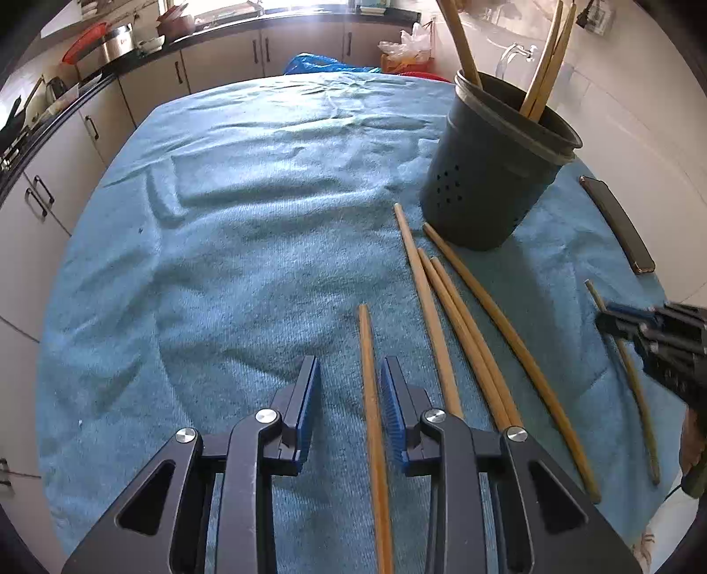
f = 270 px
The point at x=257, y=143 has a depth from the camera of 0.217 meters.
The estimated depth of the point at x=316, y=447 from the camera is 0.112 meters.
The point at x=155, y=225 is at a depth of 0.165 meters.
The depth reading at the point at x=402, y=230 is 0.171 meters.
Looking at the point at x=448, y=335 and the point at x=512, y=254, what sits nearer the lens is the point at x=448, y=335.
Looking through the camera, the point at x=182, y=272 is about 0.148 meters away.
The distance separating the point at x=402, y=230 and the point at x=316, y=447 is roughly 0.137 meters.
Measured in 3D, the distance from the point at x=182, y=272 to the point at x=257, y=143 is 0.147 meters.
